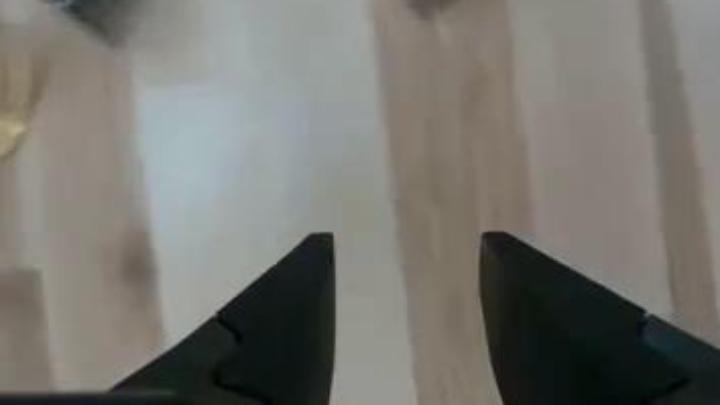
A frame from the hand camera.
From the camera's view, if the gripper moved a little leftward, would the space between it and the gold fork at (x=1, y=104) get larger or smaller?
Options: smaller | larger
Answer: smaller
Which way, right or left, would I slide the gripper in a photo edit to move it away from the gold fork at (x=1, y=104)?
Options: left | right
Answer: right
